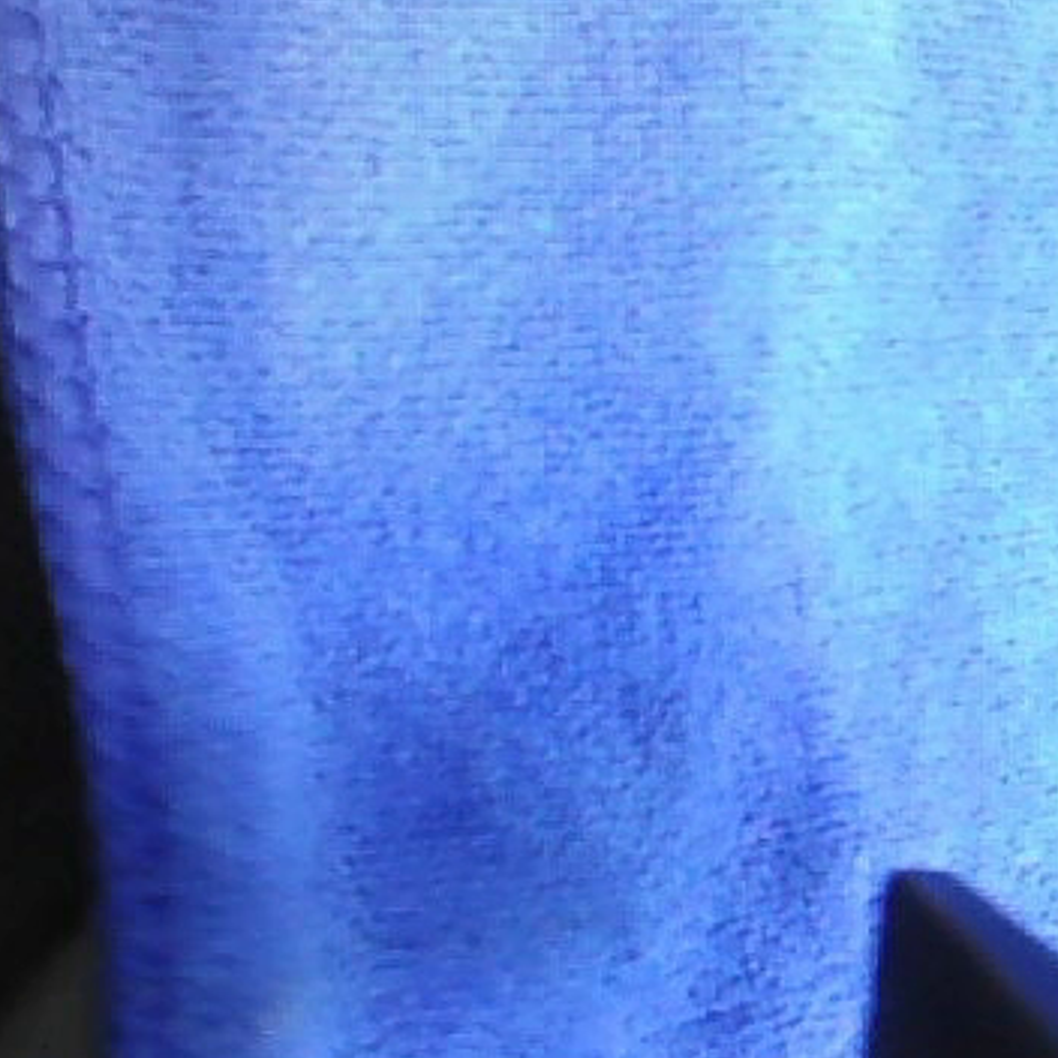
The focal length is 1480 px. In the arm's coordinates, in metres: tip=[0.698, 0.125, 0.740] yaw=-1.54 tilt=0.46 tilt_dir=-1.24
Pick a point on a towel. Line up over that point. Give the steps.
Towel: at (686, 440)
Spot straight below the gripper: (489, 988)
Gap right in the image ~ 0.019 m
Gap up in the image ~ 0.043 m
Image right, in the arm's axes = (cos(yaw), sin(yaw)) = (cos(-1.54), sin(-1.54)) = (0.031, -1.000)
Image up, in the arm's axes = (-sin(yaw), cos(yaw)) = (1.000, 0.031)
Move = gap right * image right + gap up * image up = 0.019 * (0.031, -1.000) + 0.043 * (1.000, 0.031) = (0.044, -0.018) m
New position = tip + move = (0.698, 0.125) + (0.044, -0.018) = (0.742, 0.107) m
Length of the move = sqrt(0.044**2 + (-0.018)**2) = 0.048 m
Already lined up (within 0.02 m)? 0.048 >= 0.02, so no
